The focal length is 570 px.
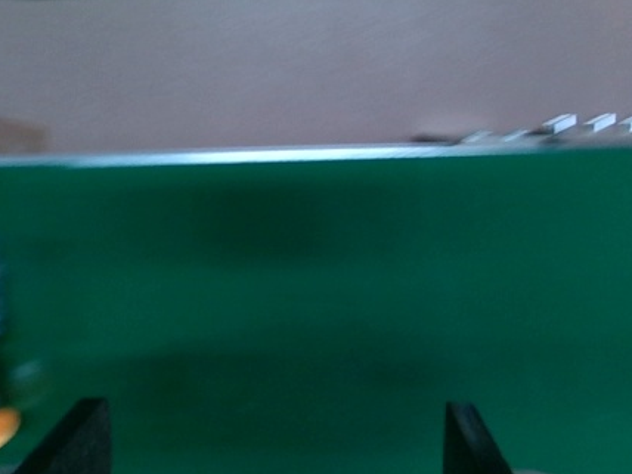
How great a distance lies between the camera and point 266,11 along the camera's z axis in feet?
0.836

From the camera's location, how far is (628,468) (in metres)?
0.231

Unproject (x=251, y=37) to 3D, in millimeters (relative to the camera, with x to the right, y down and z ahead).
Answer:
(-29, -91, 257)

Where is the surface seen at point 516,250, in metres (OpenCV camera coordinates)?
(0.073, 0.005, 0.208)

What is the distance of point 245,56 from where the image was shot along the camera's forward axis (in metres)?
0.260

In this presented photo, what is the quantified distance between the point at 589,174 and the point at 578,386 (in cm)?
8.2

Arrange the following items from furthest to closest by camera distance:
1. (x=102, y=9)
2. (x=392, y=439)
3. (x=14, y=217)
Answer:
1. (x=102, y=9)
2. (x=392, y=439)
3. (x=14, y=217)

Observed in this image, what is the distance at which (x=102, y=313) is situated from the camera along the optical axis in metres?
0.211

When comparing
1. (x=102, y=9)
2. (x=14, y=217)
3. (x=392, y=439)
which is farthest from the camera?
(x=102, y=9)

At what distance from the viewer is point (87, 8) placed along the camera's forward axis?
254 millimetres

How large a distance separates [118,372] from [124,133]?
11.3cm

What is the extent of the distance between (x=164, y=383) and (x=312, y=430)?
0.193 feet

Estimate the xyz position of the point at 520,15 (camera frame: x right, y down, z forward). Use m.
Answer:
(0.094, -0.102, 0.255)

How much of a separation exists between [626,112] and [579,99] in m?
0.024

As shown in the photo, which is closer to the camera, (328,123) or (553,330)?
(553,330)

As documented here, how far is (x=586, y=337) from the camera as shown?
21.7 centimetres

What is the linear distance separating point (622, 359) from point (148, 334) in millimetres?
180

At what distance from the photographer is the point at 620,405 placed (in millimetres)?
225

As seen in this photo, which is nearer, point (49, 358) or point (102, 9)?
point (49, 358)

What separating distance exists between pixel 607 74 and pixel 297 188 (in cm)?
16.6

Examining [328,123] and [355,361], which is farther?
[328,123]

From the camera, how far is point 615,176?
20.3 centimetres

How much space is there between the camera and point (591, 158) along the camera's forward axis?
0.659 feet
